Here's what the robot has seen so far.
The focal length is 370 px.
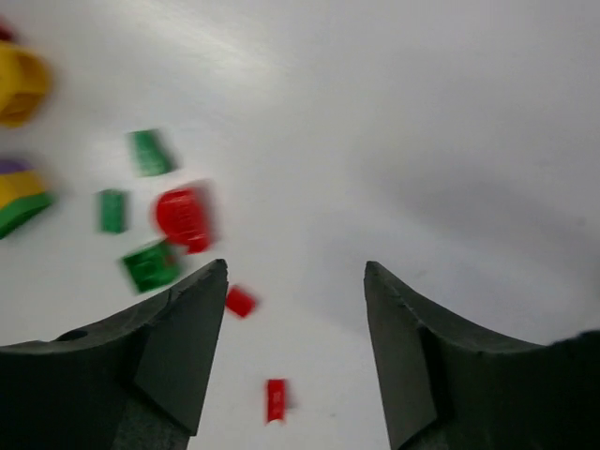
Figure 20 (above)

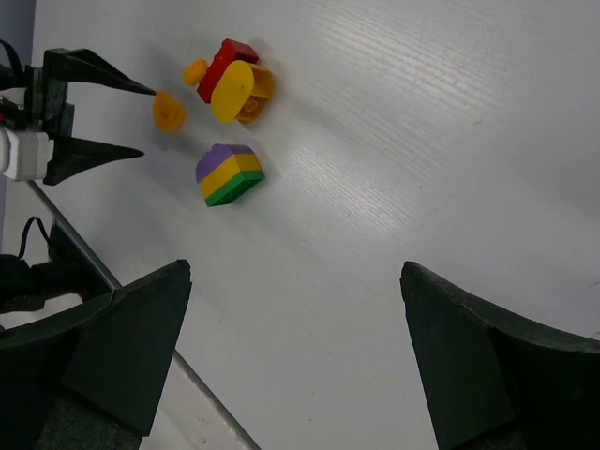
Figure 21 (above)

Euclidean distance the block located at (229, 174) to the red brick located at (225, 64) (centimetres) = 10.5
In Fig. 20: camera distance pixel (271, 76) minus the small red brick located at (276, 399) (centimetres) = -6.7
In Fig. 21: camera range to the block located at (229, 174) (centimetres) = 36.9
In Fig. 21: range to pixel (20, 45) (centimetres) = 62.7
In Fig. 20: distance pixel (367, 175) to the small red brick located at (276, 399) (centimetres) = 20.1
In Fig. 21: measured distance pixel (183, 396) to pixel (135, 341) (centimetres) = 49.8
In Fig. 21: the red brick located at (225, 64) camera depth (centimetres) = 34.9
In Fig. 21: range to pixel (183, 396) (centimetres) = 53.2
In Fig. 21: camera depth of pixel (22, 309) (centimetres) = 54.5
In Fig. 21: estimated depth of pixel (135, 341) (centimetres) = 10.4
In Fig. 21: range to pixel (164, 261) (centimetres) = 50.8
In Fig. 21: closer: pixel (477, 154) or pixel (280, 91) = pixel (477, 154)
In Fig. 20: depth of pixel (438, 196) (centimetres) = 26.0
